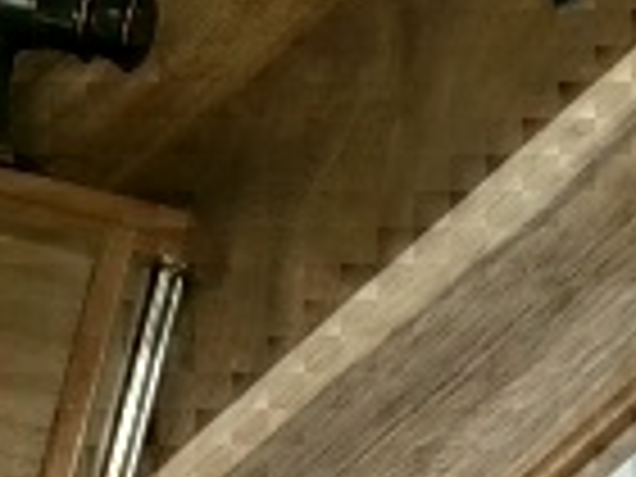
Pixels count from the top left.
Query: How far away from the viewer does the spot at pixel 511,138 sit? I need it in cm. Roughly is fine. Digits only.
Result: 43
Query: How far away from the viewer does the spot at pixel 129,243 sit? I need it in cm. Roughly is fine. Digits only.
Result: 33
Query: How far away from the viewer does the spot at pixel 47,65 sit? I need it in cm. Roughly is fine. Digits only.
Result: 44
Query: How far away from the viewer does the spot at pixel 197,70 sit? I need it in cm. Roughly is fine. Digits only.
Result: 44
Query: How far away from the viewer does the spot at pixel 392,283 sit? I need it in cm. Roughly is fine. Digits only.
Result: 43
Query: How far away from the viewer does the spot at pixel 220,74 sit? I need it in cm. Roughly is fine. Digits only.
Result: 44
